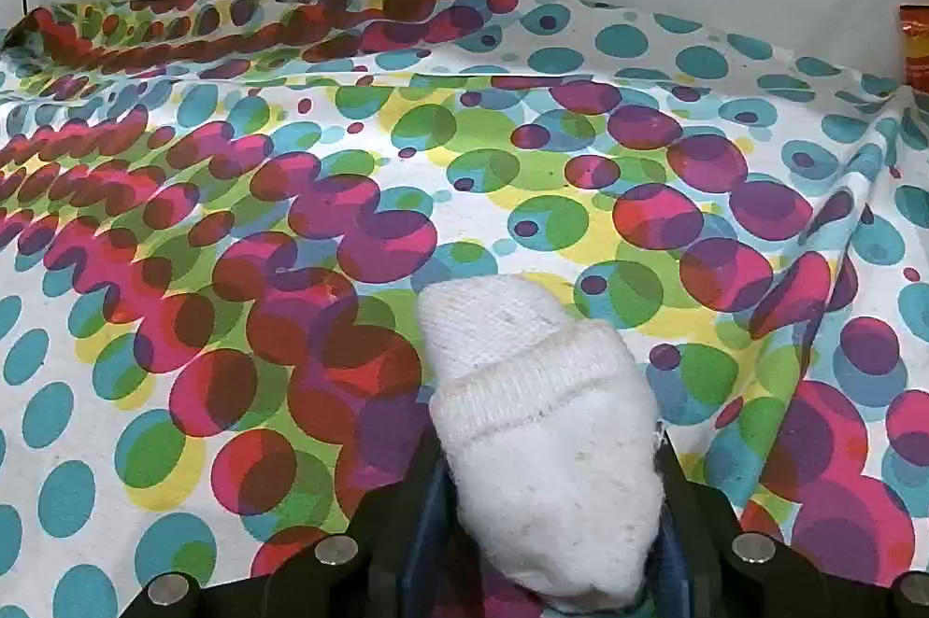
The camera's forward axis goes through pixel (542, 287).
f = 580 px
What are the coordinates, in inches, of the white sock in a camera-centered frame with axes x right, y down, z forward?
(0.0, 0.7, 3.8)
